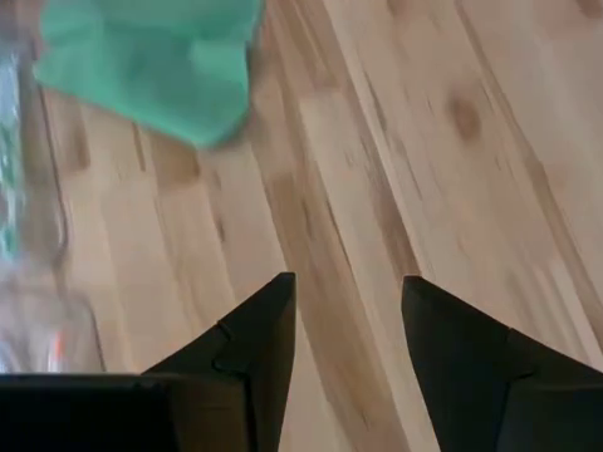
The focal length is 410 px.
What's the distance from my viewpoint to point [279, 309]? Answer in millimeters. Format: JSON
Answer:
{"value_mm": 83}
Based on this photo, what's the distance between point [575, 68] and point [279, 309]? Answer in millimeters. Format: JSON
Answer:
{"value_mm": 297}
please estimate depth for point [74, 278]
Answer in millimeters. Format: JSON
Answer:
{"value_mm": 332}
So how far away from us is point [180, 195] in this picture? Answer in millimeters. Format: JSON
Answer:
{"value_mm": 322}
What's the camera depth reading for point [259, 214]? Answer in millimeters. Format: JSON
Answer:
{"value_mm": 306}
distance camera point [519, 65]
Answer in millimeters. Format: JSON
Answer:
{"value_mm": 279}
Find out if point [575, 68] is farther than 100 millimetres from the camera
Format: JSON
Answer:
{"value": true}
